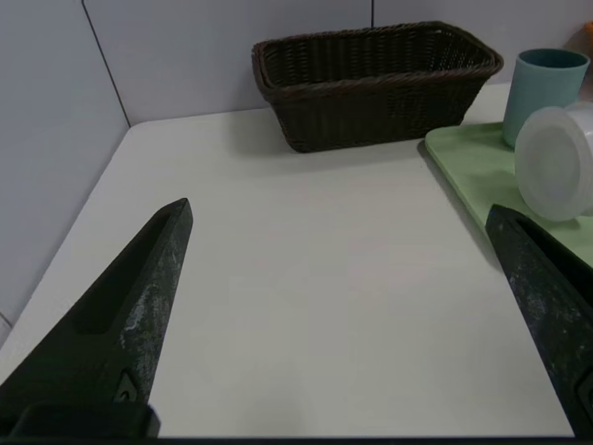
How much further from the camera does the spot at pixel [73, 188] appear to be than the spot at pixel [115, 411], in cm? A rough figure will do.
41 cm
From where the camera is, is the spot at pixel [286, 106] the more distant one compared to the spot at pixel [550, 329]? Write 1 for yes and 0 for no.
1
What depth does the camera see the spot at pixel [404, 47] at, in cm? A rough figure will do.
60 cm
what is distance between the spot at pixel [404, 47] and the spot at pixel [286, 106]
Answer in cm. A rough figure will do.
26 cm
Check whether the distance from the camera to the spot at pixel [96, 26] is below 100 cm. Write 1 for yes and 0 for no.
1
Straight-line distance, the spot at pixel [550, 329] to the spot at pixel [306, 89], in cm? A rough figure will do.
39 cm
